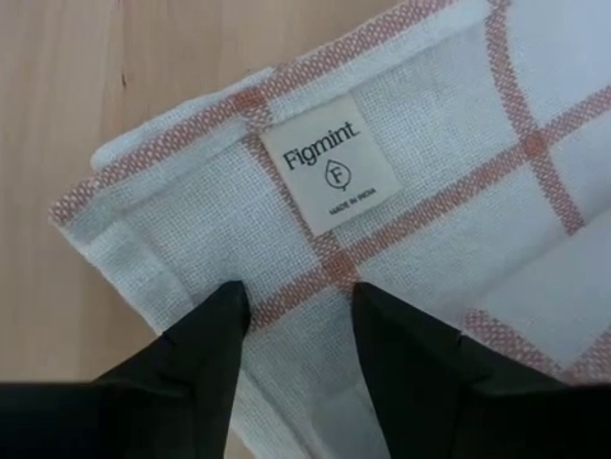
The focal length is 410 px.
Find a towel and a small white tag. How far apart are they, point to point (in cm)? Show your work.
Towel: at (508, 91), depth ≈ 11.6 cm
Small white tag: at (332, 166), depth ≈ 11.0 cm
Difference in the image plane ≈ 5.6 cm
Depth difference = 11.6 - 11.0 = 0.6 cm
Straight-line distance = √(difference in the image plane² + depth difference²) = √(5.6² + 0.6²) = 5.6 cm
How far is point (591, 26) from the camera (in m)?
0.117
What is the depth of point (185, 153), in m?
0.102
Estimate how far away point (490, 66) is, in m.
0.115
